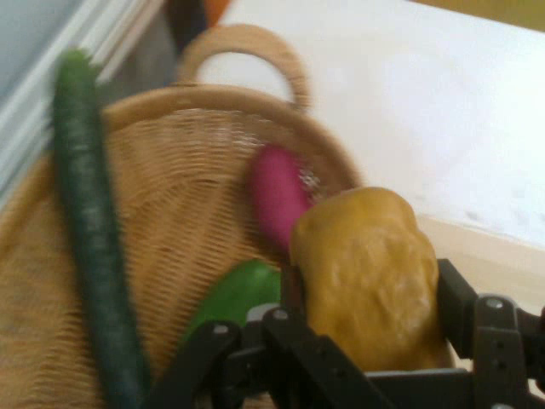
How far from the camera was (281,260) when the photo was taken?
1.331ft

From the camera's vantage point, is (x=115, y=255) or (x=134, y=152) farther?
(x=134, y=152)

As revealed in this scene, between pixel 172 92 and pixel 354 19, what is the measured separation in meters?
0.215

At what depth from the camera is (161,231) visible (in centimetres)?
42.2

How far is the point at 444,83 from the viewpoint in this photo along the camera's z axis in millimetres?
480

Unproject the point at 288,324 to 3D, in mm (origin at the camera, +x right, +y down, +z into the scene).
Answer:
(4, 31, 131)

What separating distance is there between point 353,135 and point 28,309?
0.981ft

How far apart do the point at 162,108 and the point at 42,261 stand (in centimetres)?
15.1

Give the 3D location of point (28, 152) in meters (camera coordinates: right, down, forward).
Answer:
(-0.203, -0.043, 0.432)

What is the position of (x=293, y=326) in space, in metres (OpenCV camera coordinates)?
(0.005, 0.031, 0.129)

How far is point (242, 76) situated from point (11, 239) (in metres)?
0.246

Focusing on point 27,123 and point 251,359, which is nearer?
point 251,359

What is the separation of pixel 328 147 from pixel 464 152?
13.2cm

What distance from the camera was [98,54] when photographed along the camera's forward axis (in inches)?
18.59

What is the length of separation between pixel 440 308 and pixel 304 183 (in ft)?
0.840

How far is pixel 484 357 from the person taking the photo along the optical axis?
10.8 cm

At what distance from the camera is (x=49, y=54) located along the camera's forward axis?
45.5cm

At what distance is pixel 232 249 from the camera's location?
0.412 m

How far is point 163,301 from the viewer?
15.70 inches

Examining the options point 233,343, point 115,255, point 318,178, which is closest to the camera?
point 233,343

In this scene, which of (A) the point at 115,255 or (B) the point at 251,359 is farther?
(A) the point at 115,255

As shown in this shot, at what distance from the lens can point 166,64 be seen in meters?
0.565

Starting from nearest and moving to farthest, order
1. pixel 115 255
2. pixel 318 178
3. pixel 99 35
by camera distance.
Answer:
pixel 115 255 < pixel 318 178 < pixel 99 35
